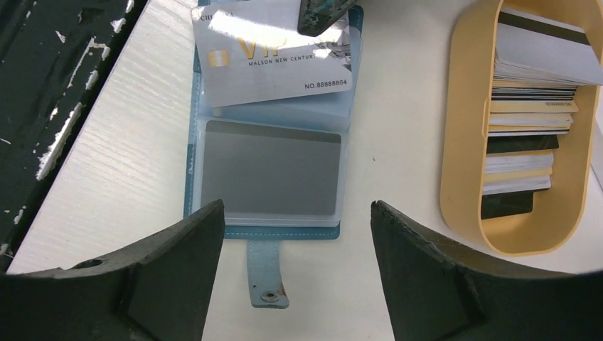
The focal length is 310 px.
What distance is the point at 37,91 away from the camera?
16.2 cm

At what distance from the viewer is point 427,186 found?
23.9cm

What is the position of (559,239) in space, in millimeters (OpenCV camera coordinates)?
(192, 50, 225)

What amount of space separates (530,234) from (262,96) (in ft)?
0.766

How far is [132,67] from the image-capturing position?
0.175 meters

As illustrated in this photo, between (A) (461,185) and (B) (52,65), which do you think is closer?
(B) (52,65)

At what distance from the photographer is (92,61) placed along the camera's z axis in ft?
0.551

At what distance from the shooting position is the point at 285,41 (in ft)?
0.593

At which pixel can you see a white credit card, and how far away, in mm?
[274, 53], 182 mm

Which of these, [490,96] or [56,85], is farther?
[490,96]

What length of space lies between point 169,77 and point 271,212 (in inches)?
3.99

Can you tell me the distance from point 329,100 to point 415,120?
0.075 metres

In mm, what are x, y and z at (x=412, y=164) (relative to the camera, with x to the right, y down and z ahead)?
(86, -5, 233)

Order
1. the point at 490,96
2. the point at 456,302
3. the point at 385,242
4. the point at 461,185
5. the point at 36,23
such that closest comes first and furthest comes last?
the point at 456,302
the point at 385,242
the point at 36,23
the point at 490,96
the point at 461,185

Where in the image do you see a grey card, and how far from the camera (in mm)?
(270, 167), 191 mm

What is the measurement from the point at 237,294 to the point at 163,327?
0.421 feet

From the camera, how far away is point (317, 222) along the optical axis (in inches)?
7.99

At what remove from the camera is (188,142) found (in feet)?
0.608

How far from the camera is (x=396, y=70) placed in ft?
0.726
